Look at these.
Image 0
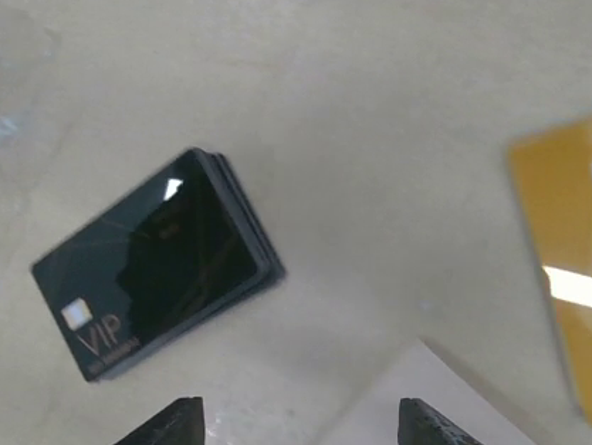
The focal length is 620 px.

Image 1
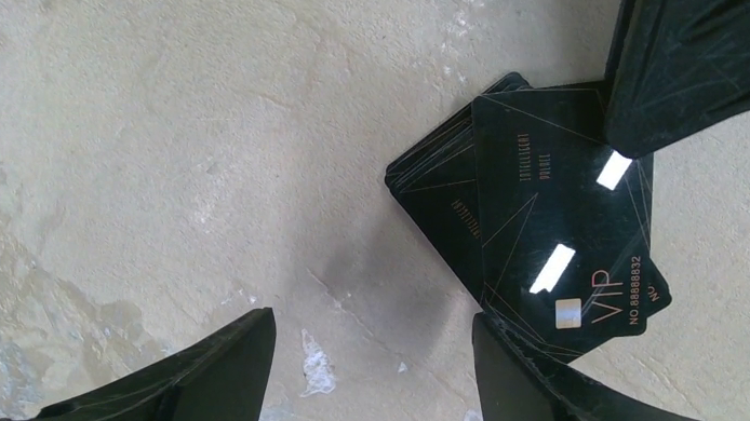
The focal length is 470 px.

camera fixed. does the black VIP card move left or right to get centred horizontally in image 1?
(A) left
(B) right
(A)
